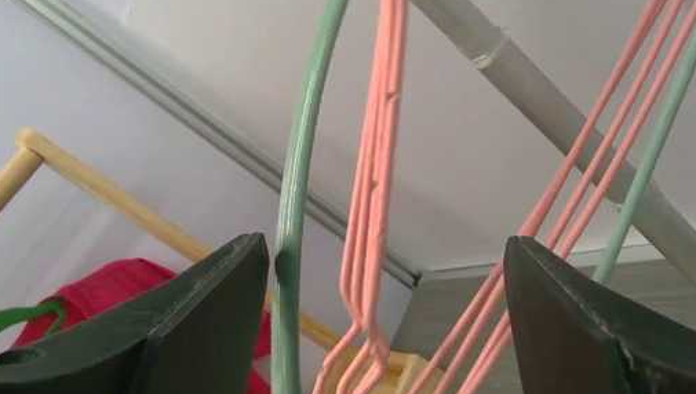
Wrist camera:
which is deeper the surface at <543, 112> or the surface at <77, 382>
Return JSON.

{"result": "surface at <543, 112>"}

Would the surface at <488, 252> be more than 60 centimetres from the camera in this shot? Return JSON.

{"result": true}

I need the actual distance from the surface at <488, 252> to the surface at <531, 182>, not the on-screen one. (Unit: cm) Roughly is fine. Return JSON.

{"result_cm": 21}

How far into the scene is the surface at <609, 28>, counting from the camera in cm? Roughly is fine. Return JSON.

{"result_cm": 44}

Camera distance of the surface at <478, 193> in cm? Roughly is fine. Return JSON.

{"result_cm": 73}

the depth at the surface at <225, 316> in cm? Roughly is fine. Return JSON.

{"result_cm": 12}

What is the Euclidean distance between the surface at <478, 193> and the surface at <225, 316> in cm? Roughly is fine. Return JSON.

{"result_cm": 64}

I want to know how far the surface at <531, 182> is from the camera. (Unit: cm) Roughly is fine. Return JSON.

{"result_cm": 65}

